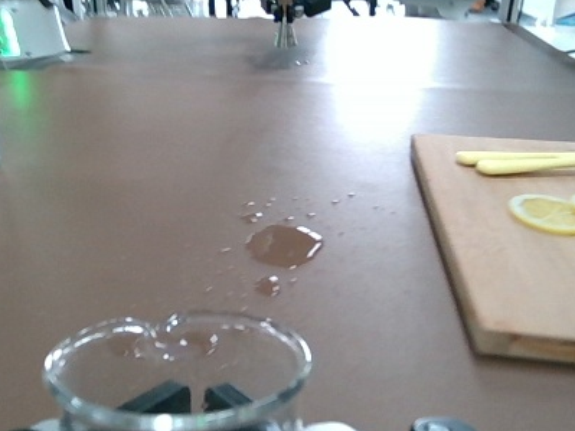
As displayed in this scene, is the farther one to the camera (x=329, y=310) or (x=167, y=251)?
(x=167, y=251)

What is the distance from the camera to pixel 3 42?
37.18 inches

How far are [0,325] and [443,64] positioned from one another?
34.58 inches

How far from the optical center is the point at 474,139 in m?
0.579

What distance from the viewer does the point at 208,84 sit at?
85.3 cm

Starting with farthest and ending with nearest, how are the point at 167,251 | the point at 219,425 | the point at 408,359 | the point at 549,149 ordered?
the point at 549,149 → the point at 167,251 → the point at 408,359 → the point at 219,425

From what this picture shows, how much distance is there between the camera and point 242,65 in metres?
0.978

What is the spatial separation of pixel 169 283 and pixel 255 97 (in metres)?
0.473

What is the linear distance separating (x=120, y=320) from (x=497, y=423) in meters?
0.206

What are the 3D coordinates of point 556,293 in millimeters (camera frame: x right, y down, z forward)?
(155, 45, 336)

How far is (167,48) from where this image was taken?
1143mm

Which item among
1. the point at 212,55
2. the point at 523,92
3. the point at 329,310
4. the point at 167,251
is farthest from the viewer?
the point at 212,55

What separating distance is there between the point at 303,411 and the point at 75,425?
0.189 metres

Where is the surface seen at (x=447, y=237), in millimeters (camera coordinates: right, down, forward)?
(109, 15, 394)

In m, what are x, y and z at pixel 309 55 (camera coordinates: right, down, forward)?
(0.040, -0.307, 1.063)

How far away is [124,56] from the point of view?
3.423ft

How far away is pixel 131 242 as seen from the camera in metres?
0.407

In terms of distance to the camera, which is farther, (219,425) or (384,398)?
(384,398)

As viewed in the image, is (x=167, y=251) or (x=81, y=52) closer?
(x=167, y=251)

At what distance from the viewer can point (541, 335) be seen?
300mm

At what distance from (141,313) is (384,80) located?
2.191ft

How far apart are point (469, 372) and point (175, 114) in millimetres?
516

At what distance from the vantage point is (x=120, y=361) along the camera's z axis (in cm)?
13.5
